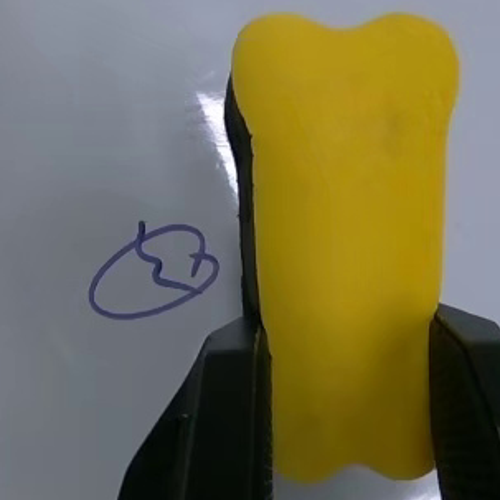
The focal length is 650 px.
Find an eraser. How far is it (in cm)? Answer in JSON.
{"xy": [349, 292], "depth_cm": 9.0}
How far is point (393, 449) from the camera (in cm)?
9.6
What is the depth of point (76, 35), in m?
0.161
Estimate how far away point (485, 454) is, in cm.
7.1
